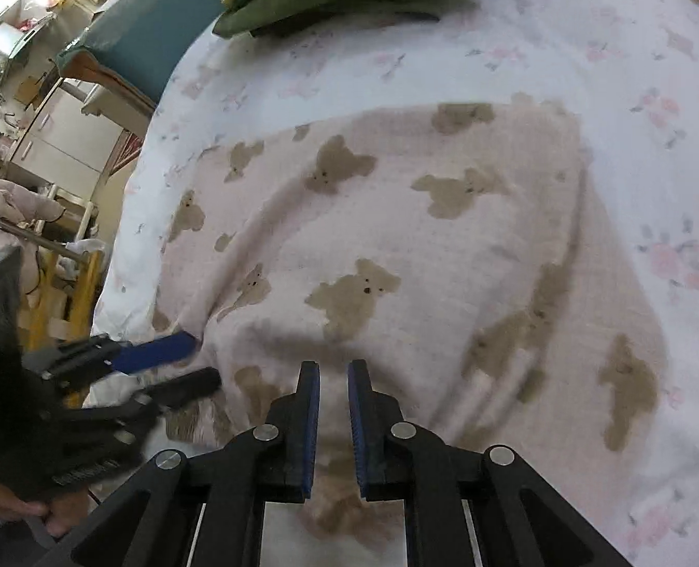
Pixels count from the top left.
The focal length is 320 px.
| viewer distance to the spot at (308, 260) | 183 millimeters |
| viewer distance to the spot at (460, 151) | 168 millimeters |
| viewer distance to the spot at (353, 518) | 129 millimeters |
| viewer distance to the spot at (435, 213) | 162 millimeters |
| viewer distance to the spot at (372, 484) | 67 millimeters |
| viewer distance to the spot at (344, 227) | 181 millimeters |
